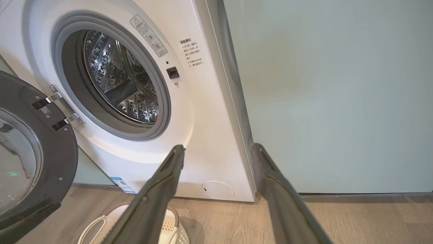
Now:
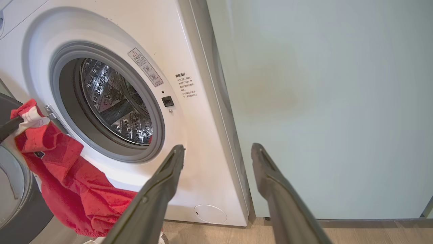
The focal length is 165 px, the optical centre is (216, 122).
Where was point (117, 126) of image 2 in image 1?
[122, 106]
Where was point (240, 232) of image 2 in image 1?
[247, 207]
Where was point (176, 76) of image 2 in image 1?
[180, 42]
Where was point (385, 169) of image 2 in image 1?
[400, 139]
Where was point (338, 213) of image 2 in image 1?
[347, 187]
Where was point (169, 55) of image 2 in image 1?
[173, 19]
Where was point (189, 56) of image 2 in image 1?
[194, 18]
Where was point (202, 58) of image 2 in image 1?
[208, 21]
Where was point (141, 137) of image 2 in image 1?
[147, 118]
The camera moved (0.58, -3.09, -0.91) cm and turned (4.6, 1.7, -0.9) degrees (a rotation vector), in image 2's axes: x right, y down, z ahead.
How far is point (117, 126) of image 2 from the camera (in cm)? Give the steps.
In image 1: (122, 106)
Lens distortion: small
Corrected for the turn = (122, 106) rotated by (-4.6, -1.7, 0.9) degrees = (116, 118)
Parallax in y = 118 - 126 = -8 px, too small to triangulate
Estimated depth: about 64.6 cm
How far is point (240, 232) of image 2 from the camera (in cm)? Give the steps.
In image 1: (247, 207)
Lens distortion: small
Corrected for the turn = (247, 207) rotated by (-4.6, -1.7, 0.9) degrees = (242, 224)
Parallax in y = 224 - 232 = -8 px, too small to triangulate
Estimated depth: about 54.1 cm
